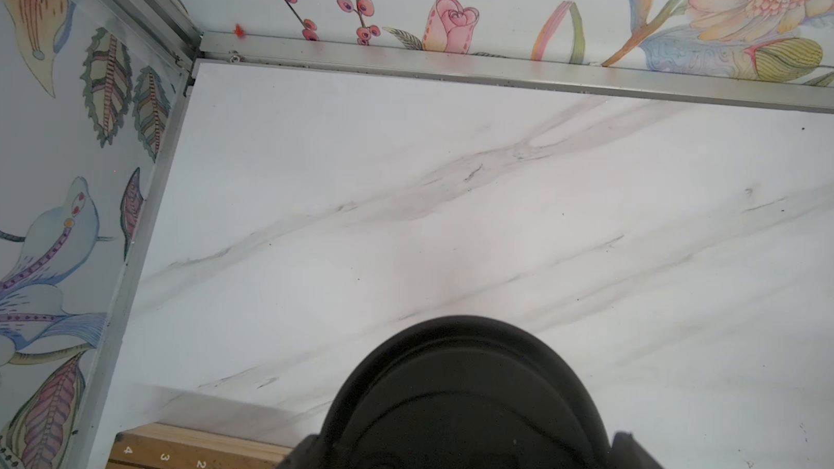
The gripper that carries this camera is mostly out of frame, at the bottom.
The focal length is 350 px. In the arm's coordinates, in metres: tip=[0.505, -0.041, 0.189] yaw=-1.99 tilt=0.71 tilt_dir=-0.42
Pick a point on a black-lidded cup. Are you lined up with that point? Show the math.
Black-lidded cup: at (460, 465)
Going straight down, the gripper lands at: (470, 454)
Gap right in the image ≈ -0.003 m
Gap up in the image ≈ -0.001 m
Image right, in the arm's axes = (cos(yaw), sin(yaw)) = (cos(-1.99), sin(-1.99)) = (-0.407, -0.913)
Image up, in the arm's axes = (-sin(yaw), cos(yaw)) = (0.913, -0.407)
Move = gap right * image right + gap up * image up = -0.003 * (-0.407, -0.913) + (-0.001) * (0.913, -0.407) = (0.000, 0.003) m
Goal = tip + move = (0.505, -0.041) + (0.000, 0.003) = (0.505, -0.038) m
Distance to move = sqrt(0.000^2 + 0.003^2) = 0.003 m
Lined up (within 0.02 m)? 0.003 < 0.02, so yes
